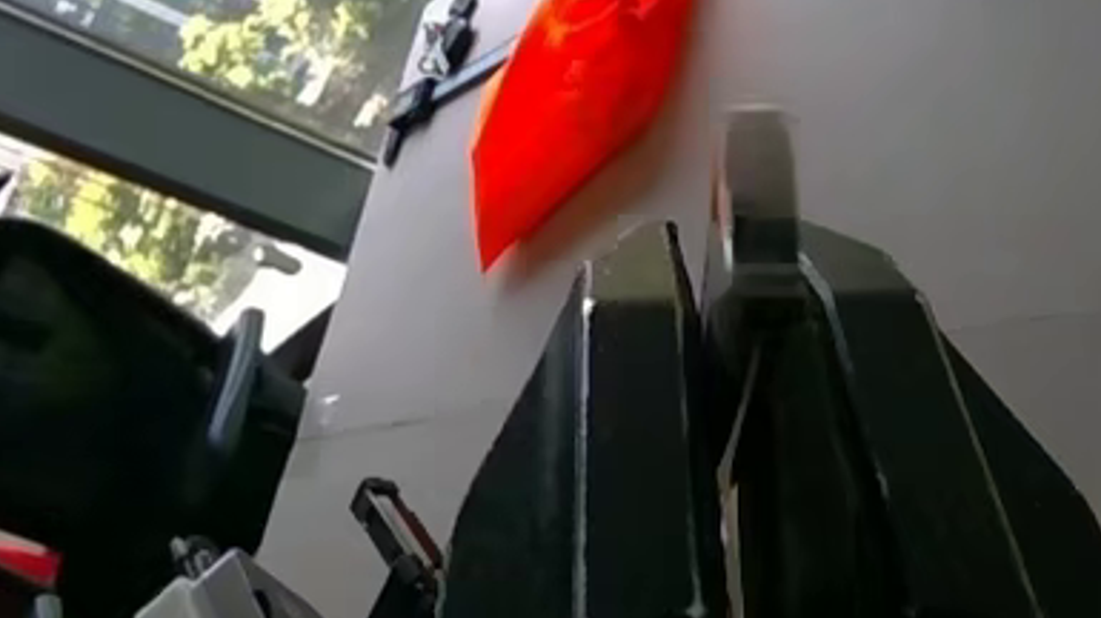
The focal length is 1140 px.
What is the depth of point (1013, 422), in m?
0.070
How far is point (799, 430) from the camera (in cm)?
6.9
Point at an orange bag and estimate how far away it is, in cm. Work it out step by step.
Pixel: (596, 55)
Opposite edges: (540, 0), (671, 82)
Size in pixels = √((671 − 540)² + (82 − 0)²) = 155 px
Physical size ≈ 8.0 cm
Depth = focal length × physical size / size in pixels = 1140 × 8.0 / 155 = 58.8 cm
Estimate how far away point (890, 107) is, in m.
0.432
